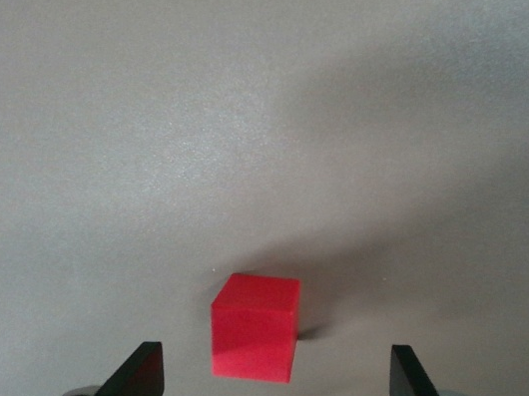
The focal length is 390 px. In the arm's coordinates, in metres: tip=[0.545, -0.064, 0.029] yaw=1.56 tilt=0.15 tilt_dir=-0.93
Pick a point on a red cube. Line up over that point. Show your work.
Red cube: pixel (255, 308)
Going straight down, the gripper lands at: (280, 358)
Error right in the picture ~ -0.010 m
Error up in the picture ~ 0.023 m
Picture right, in the arm's axes = (cos(yaw), sin(yaw)) = (cos(1.56), sin(1.56)) = (0.011, 1.000)
Picture up, in the arm's axes = (-sin(yaw), cos(yaw)) = (-1.000, 0.011)
Move = error right * picture right + error up * picture up = -0.010 * (0.011, 1.000) + 0.023 * (-1.000, 0.011) = (-0.023, -0.010) m
Target = tip + move = (0.545, -0.064) + (-0.023, -0.010) = (0.522, -0.074) m
Distance to move = sqrt((-0.023)**2 + (-0.010)**2) = 0.025 m
Lined up to begin with (within 0.02 m)? 0.025 >= 0.02, so no
